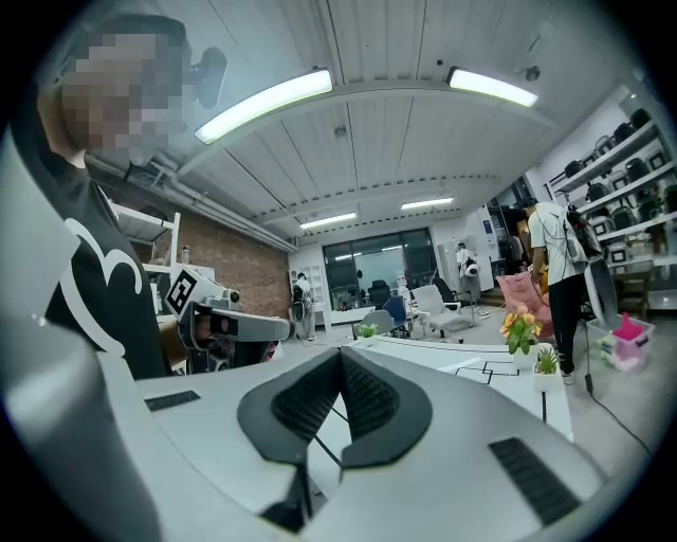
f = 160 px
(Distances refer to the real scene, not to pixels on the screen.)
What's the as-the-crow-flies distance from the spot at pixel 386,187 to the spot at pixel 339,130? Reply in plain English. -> The distance from the spot at pixel 386,187 to the spot at pixel 339,130 is 1.60 m.
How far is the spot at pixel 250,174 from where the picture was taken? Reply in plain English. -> From the viewpoint of this photo, the spot at pixel 250,174 is 2.04 m away.
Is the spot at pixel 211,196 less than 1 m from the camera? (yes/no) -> No.
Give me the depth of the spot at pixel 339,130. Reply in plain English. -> The depth at the spot at pixel 339,130 is 1.61 m.
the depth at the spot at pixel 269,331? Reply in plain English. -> The distance between the camera and the spot at pixel 269,331 comes out to 0.16 m.
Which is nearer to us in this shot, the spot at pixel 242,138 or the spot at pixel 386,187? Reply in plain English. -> Looking at the spot at pixel 242,138 and the spot at pixel 386,187, what sits nearer the lens is the spot at pixel 242,138.
